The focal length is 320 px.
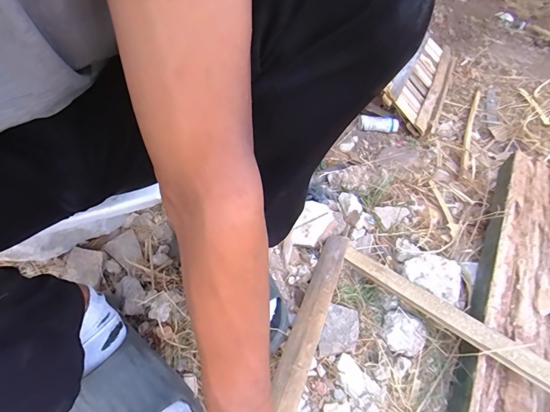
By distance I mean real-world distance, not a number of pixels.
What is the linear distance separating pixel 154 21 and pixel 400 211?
0.528 metres

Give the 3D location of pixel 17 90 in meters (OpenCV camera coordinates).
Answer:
(-0.179, -0.081, 0.221)

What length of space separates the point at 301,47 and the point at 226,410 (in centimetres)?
27.5

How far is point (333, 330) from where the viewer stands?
432 millimetres

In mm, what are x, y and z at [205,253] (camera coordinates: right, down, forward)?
(-45, 31, 210)

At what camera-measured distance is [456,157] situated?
0.708 metres

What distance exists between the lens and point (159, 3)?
0.139 metres

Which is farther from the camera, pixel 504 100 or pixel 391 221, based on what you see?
pixel 504 100

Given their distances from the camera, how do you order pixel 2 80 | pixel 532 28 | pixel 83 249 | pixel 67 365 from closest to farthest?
pixel 2 80 < pixel 67 365 < pixel 83 249 < pixel 532 28

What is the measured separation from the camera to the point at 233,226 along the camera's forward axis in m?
0.198

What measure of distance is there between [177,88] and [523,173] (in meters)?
0.616

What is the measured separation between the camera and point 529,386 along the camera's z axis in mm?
359

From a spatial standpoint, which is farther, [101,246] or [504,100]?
[504,100]

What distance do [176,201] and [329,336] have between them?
1.007 ft

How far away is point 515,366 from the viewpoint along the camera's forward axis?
1.143ft

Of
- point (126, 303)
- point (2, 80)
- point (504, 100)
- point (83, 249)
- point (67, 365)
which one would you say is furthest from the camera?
point (504, 100)

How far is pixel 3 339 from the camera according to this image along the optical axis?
232mm

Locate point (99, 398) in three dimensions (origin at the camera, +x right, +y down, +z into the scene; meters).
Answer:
(-0.175, 0.192, 0.331)

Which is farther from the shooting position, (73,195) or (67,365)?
(73,195)

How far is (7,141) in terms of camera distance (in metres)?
0.269

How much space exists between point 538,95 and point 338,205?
76.7 cm

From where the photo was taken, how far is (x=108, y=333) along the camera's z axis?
361mm

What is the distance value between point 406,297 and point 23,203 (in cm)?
46.0
